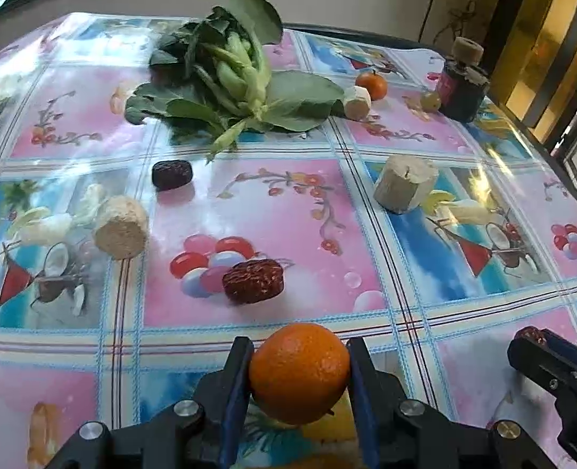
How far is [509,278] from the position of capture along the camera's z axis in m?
0.18

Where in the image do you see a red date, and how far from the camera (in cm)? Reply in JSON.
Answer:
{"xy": [254, 280], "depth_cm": 14.5}

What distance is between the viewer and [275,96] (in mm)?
270

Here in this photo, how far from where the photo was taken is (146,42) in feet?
0.97

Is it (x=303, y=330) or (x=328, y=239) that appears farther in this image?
(x=328, y=239)

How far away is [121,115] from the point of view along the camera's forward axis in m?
0.24

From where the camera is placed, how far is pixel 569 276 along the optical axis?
18.5 centimetres

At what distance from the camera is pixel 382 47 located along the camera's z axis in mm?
431

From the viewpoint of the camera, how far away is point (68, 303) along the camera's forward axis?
0.14 metres

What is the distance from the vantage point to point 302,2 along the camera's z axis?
0.90 meters

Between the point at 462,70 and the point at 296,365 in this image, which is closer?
the point at 296,365

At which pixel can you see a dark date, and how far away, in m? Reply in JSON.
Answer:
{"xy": [171, 174], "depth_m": 0.186}

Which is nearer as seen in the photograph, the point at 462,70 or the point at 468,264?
the point at 468,264

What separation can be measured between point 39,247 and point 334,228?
0.593 feet

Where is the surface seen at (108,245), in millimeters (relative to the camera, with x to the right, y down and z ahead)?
(-91, 4, 149)

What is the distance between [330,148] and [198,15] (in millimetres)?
961

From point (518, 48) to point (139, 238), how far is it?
4.192ft

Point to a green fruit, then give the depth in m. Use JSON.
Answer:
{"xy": [431, 101], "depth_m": 0.298}

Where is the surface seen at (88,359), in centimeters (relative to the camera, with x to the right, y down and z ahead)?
(-9.4, 5.6, 12.4)

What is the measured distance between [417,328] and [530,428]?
0.09 m
